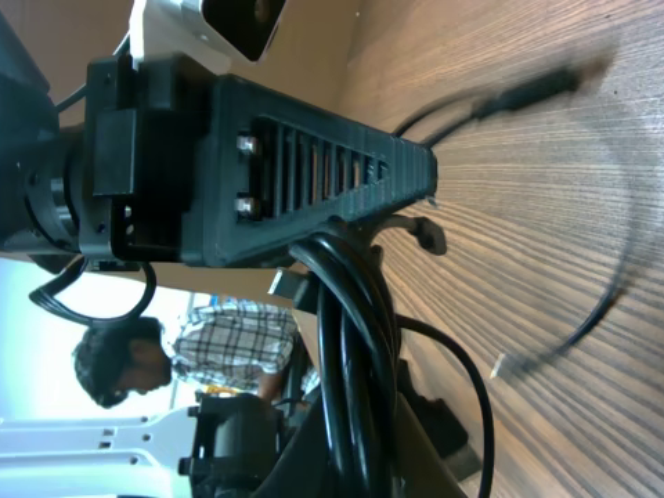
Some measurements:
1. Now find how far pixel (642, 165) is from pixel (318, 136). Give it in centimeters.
The distance is about 16.5 centimeters.
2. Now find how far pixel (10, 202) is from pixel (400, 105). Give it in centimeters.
The distance is about 44.6 centimeters.
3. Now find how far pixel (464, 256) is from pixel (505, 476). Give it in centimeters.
The distance is about 15.6 centimeters.
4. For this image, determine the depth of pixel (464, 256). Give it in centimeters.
I'd estimate 34.5 centimeters.
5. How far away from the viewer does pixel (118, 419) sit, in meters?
Looks like 0.374 meters.
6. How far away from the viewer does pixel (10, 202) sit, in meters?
I'd estimate 0.181 meters.
